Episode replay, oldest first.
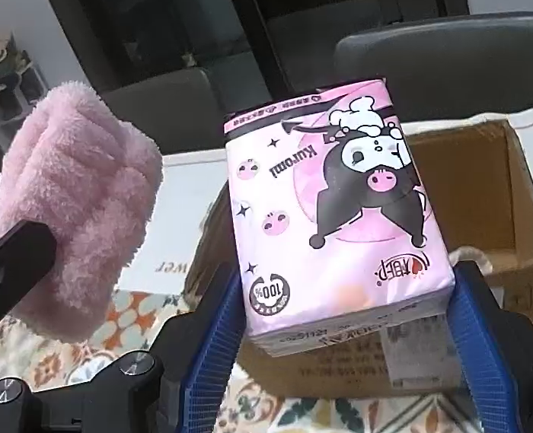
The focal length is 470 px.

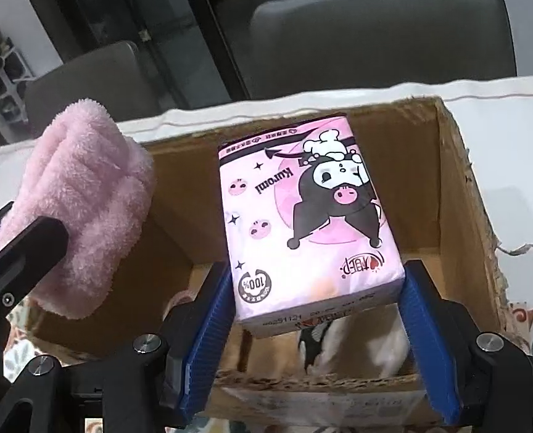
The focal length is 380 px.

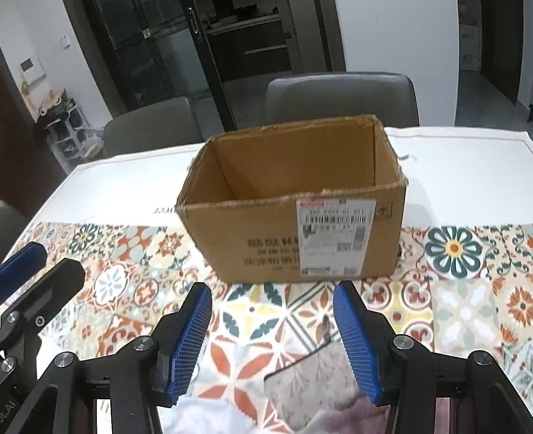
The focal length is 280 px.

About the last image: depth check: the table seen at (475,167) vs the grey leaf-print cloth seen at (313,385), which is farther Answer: The table is the more distant one.
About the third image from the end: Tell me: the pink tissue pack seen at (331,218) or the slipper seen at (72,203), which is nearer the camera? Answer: It's the pink tissue pack.
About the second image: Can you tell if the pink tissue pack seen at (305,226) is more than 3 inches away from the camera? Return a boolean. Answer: true
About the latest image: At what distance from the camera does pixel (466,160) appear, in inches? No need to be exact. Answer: 17 inches, roughly.
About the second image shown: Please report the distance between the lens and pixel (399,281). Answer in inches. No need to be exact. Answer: 4 inches or so.
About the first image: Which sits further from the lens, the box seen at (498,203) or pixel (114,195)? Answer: It would be the box seen at (498,203).
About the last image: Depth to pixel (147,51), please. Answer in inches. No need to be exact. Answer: The camera is 56 inches from pixel (147,51).
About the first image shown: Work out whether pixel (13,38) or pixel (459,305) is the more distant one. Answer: It's pixel (13,38).
